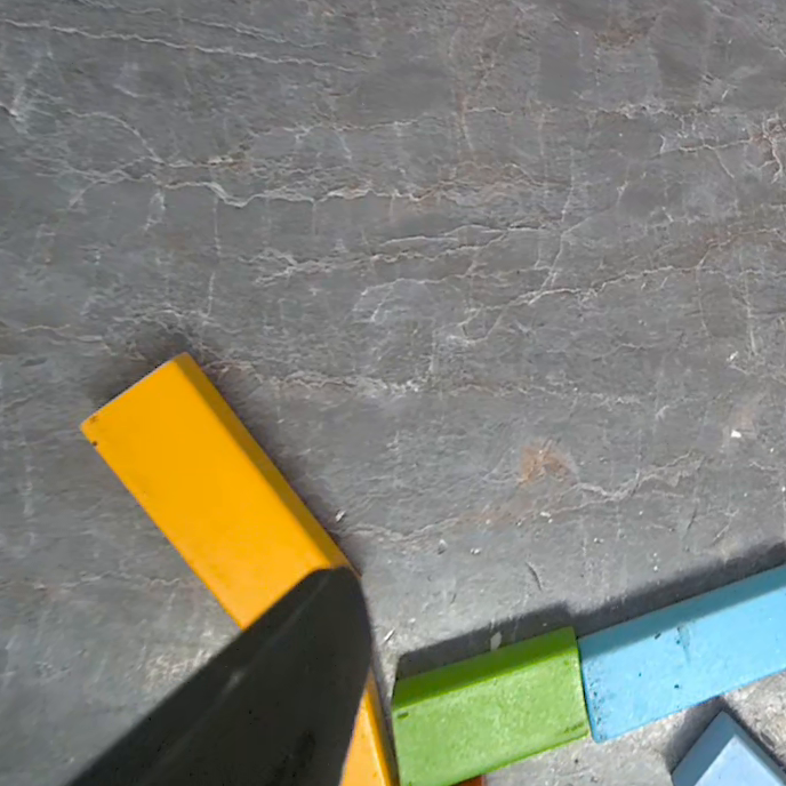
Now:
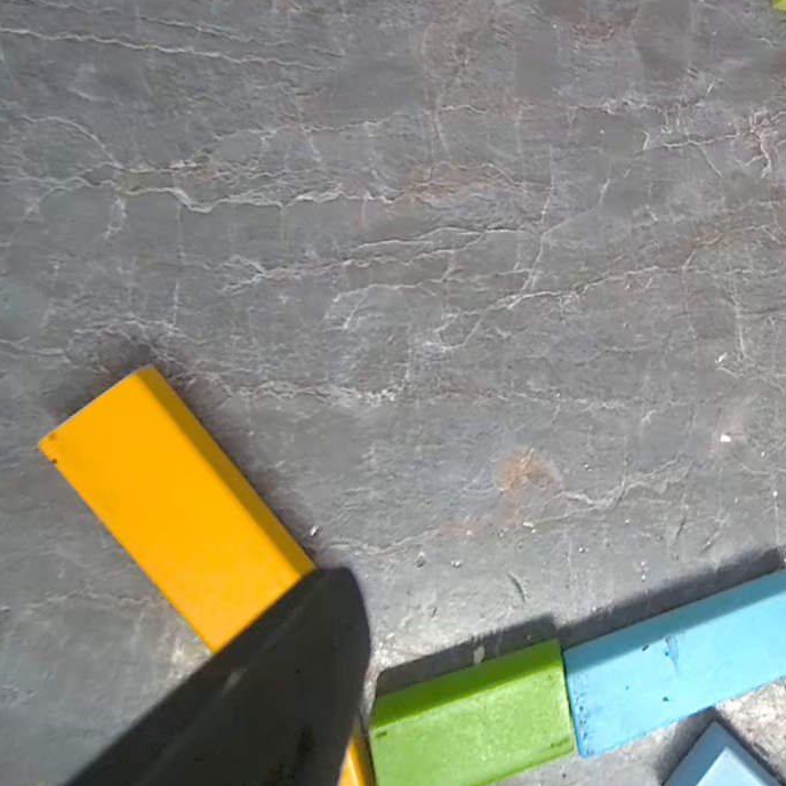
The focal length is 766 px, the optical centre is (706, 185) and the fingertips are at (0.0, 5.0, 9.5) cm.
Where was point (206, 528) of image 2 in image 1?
[237, 511]
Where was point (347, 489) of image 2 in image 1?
[372, 477]
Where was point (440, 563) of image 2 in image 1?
[460, 551]
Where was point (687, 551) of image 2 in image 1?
[697, 543]
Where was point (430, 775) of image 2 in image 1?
[448, 756]
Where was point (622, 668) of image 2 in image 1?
[635, 656]
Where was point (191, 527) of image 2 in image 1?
[222, 510]
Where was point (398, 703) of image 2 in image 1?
[418, 686]
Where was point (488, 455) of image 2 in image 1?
[507, 446]
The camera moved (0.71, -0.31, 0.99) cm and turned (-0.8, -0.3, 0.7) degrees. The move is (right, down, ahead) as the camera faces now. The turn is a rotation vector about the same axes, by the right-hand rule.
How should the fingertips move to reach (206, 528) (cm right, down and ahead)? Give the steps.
Same point in image 1: (237, 511)
Lens distortion: small
Without the rotation = (237, 511) rotated by (0.8, 0.3, -0.7) degrees = (249, 503)
Parallax in x = 249 - 206 = 43 px
Pixels from centre = 249 - 706 = -457 px
Depth = (focal length * move right - pixels from centre * move ahead) / parallax = (766 * 0.71 - (-457) * 0.99) / 43 = (543.86 - (-452.43)) / 43 = 996.29 / 43 = 23.2 cm
Right of the camera ≈ -15.2 cm
Down from the camera ≈ 9.7 cm
Offset = (right, down, depth) - fingertips = (-15.2, 9.7, 23.2) - (0.0, 5.0, 9.5) = (-15.2, 4.7, 13.7) cm
Would closing now pinch that exact spot? no
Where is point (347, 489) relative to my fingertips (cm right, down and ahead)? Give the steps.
Same point in image 1: (372, 477)
Lens distortion: small
Without the rotation = (372, 477) rotated by (0.8, 0.3, -0.7) degrees = (382, 468)
Parallax in x = 382 - 347 = 35 px
Pixels from centre = 382 - 706 = -324 px
Depth = (focal length * move right - pixels from centre * move ahead) / parallax = (766 * 0.71 - (-324) * 0.99) / 35 = (543.86 - (-320.76)) / 35 = 864.62 / 35 = 24.7 cm
Right of the camera ≈ -11.6 cm
Down from the camera ≈ 9.2 cm
Offset = (right, down, depth) - fingertips = (-11.6, 9.2, 24.7) - (0.0, 5.0, 9.5) = (-11.6, 4.2, 15.2) cm
Would closing now pinch that exact spot? no
